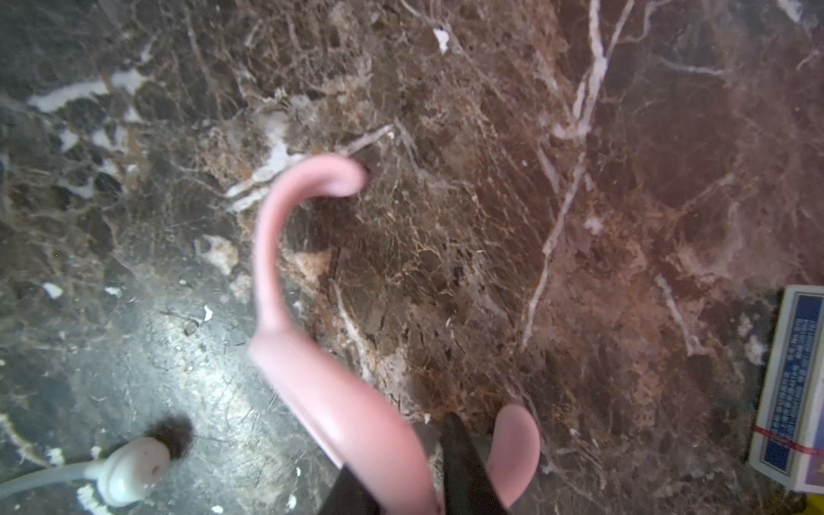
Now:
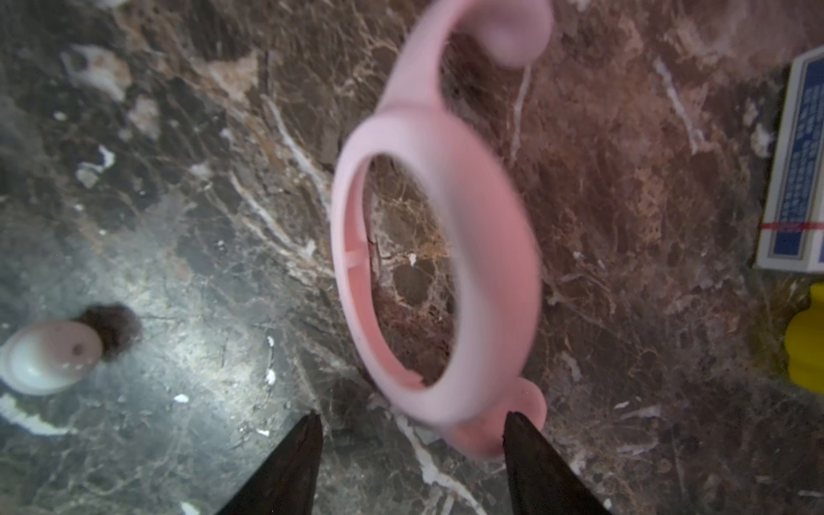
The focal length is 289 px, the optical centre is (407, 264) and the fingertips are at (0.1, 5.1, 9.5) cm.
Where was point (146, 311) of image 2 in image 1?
[207, 433]
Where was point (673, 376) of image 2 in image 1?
out of view
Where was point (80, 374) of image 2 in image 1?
[152, 490]
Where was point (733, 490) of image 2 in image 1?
out of view
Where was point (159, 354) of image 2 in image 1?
[209, 469]
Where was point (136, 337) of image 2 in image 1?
[194, 453]
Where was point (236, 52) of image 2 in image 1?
[317, 247]
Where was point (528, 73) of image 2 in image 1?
[544, 279]
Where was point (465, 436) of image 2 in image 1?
out of view
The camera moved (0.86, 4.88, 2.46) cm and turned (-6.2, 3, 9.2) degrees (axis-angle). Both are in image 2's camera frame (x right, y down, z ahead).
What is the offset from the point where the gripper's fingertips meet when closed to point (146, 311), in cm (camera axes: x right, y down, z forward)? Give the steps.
Same point in image 1: (207, 433)
Lens distortion: small
With the camera's turn undone = (207, 433) rotated by (6.2, -3, -9.2) degrees = (224, 428)
Parallax in y = 428 − 311 = 117 px
Pixels from centre = 428 − 264 = 164 px
Depth = (focal length × move down − pixels from centre × move ahead) / parallax = (289 × 4.88 − 164 × 2.46) / 117 = (1410.32 − 403.44) / 117 = 1006.88 / 117 = 8.6 cm
Right of the camera = (x − centre x) × depth / focal length = (146 − 407) × 8.6 / 289 = -7.8 cm
Down from the camera = (y − centre y) × depth / focal length = (311 − 264) × 8.6 / 289 = 1.4 cm
Offset = (right, down, depth) − fingertips = (-7.8, 1.4, 8.6) − (0.1, 5.1, 9.5) = (-7.9, -3.7, -0.9) cm
Between the fingers? no
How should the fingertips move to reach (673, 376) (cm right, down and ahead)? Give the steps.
Same point in image 1: out of view, so can't triangulate
Estimated depth ≈ 13.9 cm
Right of the camera ≈ 12.8 cm
Down from the camera ≈ 5.0 cm
Offset = (right, down, depth) − fingertips = (12.8, 5.0, 13.9) − (0.1, 5.1, 9.5) = (12.7, -0.1, 4.4) cm
Between the fingers? no
